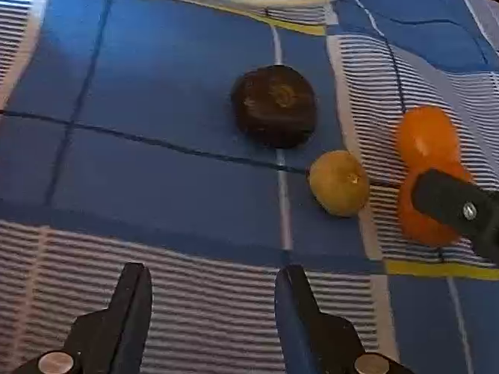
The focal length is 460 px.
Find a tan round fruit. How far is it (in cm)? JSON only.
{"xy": [336, 176], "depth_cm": 18.4}
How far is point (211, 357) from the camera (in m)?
0.145
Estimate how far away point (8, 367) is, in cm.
12.6
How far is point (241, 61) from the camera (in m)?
0.241
